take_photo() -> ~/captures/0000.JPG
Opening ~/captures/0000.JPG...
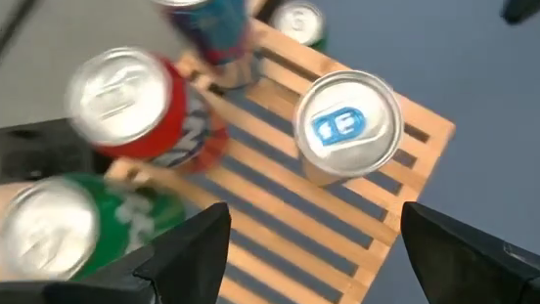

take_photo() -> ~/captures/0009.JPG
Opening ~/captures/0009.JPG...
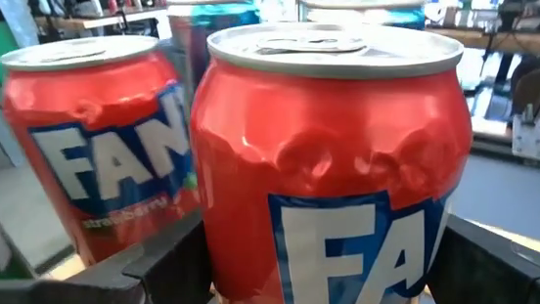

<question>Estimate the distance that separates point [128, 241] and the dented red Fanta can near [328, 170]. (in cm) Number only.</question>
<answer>11.4</answer>
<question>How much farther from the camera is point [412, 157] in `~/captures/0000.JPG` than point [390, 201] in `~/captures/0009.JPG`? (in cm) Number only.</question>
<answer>21.9</answer>
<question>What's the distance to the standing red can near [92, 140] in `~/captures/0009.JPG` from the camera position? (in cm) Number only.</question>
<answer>11.7</answer>
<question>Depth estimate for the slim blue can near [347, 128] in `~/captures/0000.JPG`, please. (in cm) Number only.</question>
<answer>13.4</answer>
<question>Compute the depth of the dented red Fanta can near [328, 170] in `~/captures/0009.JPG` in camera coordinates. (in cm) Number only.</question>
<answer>5.8</answer>
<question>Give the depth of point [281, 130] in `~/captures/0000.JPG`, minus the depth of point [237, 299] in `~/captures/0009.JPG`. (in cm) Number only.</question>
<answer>21.2</answer>
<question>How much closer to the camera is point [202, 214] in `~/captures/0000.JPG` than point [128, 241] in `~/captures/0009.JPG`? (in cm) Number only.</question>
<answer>4.4</answer>
